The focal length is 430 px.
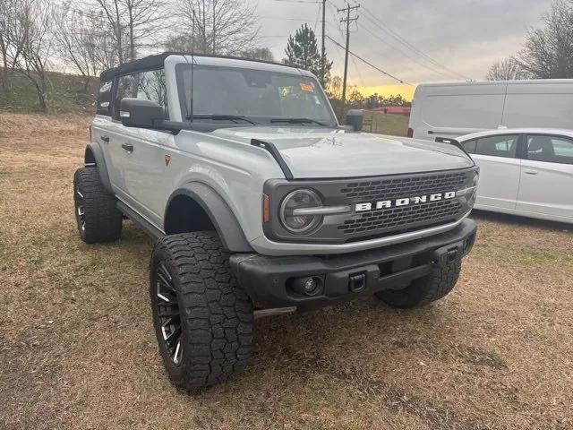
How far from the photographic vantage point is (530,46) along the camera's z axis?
96.2ft

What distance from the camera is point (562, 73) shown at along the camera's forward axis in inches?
1029

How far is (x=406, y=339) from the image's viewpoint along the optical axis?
10.1 feet

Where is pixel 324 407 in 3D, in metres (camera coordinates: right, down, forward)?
(0.21, 1.06, 2.36)

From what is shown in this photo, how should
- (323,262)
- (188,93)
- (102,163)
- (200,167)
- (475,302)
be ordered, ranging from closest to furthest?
(323,262), (200,167), (188,93), (475,302), (102,163)

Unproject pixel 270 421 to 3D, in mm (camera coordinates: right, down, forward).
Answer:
(-82, 1084, 2258)

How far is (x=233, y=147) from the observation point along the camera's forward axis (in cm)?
236

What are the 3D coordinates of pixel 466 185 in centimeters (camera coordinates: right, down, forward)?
(114, -18, 272)

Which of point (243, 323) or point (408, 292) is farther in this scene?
point (408, 292)

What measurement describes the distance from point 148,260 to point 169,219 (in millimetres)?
1674

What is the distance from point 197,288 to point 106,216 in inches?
110

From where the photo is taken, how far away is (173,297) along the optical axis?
252 cm

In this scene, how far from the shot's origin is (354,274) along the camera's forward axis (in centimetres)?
212

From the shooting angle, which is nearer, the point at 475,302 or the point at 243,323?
the point at 243,323

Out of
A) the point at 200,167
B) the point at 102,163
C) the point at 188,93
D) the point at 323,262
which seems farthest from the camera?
the point at 102,163

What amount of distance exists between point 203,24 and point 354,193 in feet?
50.2

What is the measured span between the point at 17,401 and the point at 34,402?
9 centimetres

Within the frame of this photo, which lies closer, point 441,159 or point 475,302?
point 441,159

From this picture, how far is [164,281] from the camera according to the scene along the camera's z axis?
8.34 feet

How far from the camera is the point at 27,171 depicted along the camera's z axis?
9.61 metres

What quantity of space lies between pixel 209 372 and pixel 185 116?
1.71 meters

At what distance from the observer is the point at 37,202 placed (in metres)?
6.75

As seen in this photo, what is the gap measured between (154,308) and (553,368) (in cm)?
258
